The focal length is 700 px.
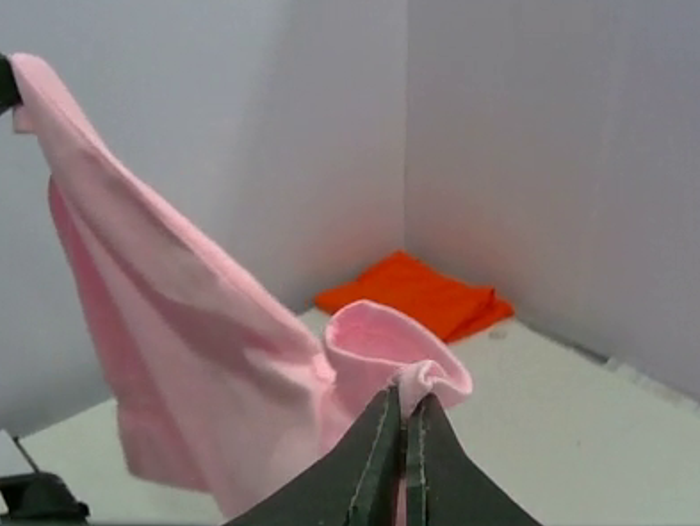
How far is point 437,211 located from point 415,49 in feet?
0.91

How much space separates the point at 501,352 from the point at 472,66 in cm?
45.0

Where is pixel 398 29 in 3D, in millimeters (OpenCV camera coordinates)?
(82, -378, 1173)

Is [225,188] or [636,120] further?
[225,188]

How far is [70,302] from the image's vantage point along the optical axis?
974 mm

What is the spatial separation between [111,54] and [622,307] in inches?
30.58

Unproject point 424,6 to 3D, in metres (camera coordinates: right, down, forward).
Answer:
(0.122, -0.407, 1.144)

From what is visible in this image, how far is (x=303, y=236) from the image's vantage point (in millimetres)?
1192

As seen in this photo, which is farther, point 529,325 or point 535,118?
point 529,325

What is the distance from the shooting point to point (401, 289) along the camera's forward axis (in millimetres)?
1213

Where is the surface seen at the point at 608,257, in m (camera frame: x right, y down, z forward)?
(0.388, -0.009, 1.017)

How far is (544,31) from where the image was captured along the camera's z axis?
38.99 inches

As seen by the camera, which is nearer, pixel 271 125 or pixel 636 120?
pixel 636 120

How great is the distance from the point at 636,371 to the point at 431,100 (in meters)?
0.56

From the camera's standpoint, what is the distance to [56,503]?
2.201ft

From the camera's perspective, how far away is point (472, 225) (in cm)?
121.3

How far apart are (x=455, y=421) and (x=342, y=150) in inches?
19.49

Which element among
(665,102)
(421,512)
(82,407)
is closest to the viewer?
(421,512)

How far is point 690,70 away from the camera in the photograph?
2.765ft

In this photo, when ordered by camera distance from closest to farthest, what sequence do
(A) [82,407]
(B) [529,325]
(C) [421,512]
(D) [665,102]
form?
(C) [421,512] < (D) [665,102] < (A) [82,407] < (B) [529,325]

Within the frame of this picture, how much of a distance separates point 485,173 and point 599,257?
0.24 metres

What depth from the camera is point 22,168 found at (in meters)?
0.88

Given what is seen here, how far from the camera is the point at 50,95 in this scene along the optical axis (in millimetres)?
457
